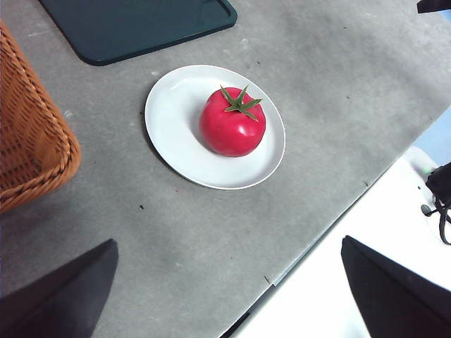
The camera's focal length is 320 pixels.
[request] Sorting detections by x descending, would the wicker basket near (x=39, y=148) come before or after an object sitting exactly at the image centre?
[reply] after
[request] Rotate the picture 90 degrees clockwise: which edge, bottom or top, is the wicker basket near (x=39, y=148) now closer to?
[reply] top
